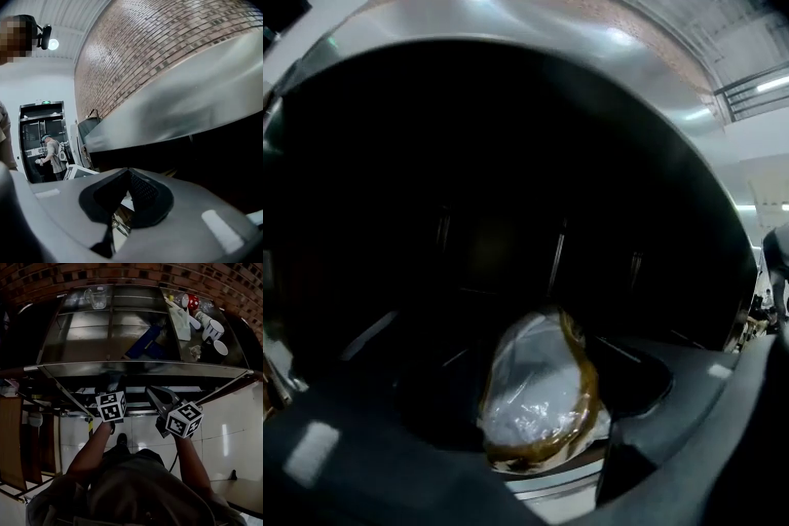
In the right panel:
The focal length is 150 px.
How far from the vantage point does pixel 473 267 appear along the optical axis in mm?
468

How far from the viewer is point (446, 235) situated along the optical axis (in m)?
0.432

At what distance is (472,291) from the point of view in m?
0.478

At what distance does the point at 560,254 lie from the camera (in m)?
0.491

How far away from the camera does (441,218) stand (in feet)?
1.357

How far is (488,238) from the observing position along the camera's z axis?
0.460m

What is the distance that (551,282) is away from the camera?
504 millimetres
